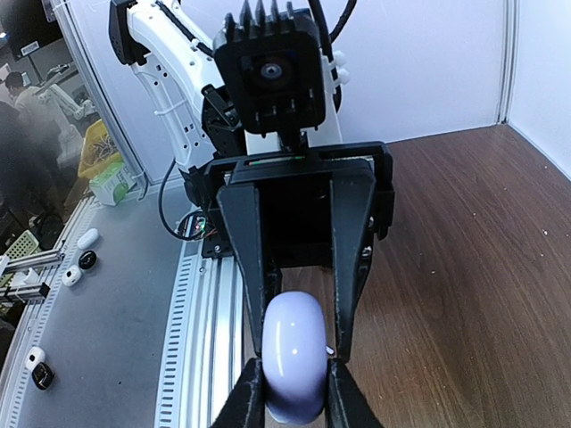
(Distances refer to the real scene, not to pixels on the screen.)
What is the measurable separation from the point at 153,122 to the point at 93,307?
439 millimetres

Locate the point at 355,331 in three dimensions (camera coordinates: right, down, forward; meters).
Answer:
(0.087, 0.157, 0.373)

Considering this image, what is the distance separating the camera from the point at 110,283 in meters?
0.525

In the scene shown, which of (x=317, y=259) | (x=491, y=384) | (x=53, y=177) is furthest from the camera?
(x=53, y=177)

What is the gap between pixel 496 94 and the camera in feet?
2.147

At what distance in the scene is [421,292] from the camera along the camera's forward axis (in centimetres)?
39.1

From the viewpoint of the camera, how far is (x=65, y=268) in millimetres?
588

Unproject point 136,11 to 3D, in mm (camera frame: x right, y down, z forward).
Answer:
(-175, -229, 261)

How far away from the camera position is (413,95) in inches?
25.86

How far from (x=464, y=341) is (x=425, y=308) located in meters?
0.073

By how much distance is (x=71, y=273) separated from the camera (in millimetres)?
543

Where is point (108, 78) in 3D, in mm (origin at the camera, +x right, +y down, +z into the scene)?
(-418, -307, 564)

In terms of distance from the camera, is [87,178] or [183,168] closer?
[183,168]

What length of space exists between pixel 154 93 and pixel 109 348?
16.44 inches

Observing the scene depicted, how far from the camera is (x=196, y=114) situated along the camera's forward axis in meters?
0.297

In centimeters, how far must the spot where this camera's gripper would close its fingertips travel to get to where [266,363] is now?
1.4

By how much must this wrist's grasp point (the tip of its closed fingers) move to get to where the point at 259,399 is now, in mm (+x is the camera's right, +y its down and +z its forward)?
(-10, -2, -18)

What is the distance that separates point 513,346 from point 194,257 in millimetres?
530

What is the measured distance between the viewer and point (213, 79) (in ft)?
0.933

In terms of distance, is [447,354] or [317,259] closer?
[317,259]

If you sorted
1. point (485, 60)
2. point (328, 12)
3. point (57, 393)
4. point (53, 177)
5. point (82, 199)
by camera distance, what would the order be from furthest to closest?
1. point (53, 177)
2. point (82, 199)
3. point (485, 60)
4. point (328, 12)
5. point (57, 393)

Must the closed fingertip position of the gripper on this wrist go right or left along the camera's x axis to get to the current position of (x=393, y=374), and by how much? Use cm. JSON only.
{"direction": "right", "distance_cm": 12.4}

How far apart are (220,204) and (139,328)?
1.346ft

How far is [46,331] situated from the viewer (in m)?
0.456

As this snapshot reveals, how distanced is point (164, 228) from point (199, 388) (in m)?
0.365

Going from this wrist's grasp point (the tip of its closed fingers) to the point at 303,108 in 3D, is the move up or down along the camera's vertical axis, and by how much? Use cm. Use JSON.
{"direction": "up", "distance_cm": 10.0}

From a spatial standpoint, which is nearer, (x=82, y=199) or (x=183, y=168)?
(x=183, y=168)
